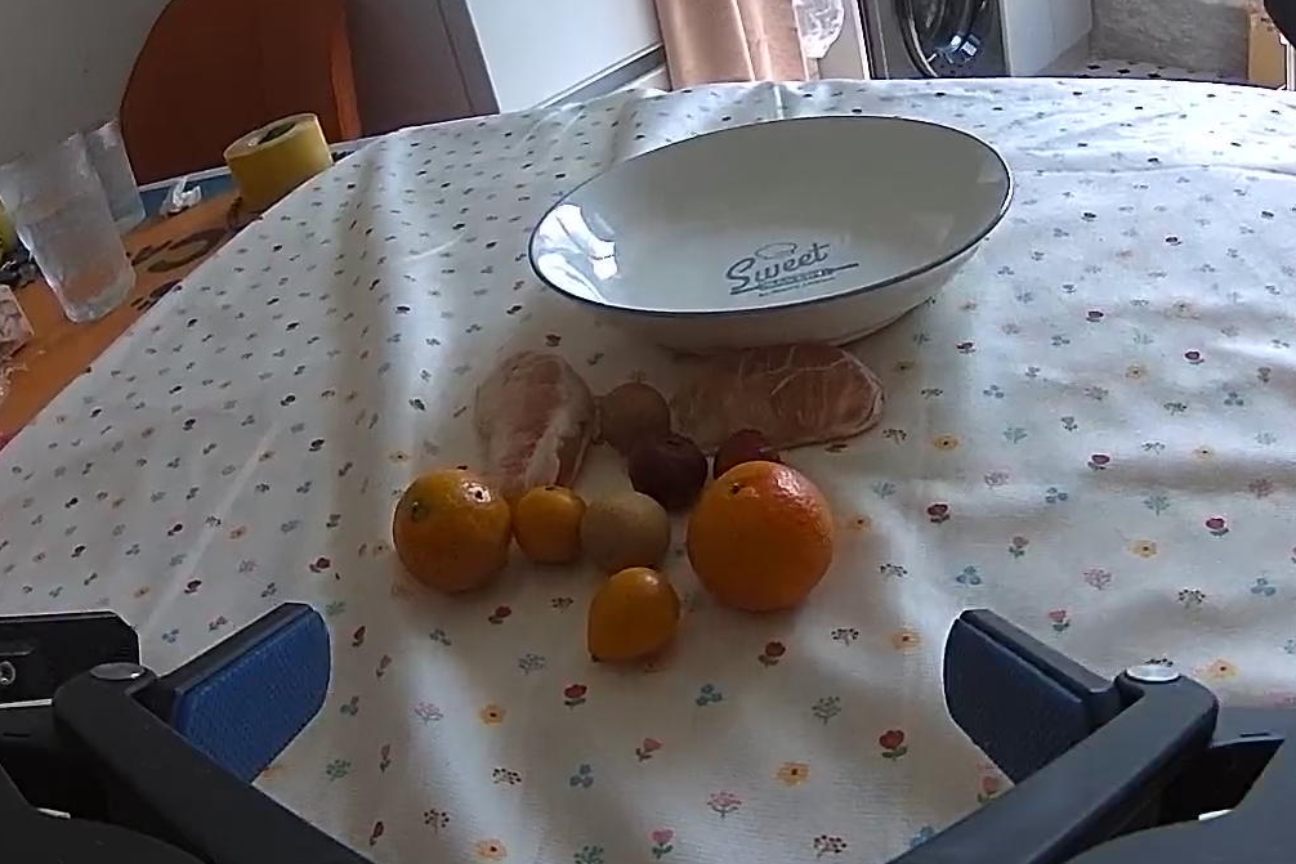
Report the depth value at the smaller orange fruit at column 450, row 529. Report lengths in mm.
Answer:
292 mm
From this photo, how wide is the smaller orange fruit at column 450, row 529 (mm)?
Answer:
37 mm
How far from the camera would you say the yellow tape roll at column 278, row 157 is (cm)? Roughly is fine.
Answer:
68 cm
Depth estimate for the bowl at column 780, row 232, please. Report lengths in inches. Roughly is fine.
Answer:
17 in
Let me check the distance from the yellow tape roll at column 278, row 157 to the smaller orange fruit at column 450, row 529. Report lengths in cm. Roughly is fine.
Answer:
49 cm
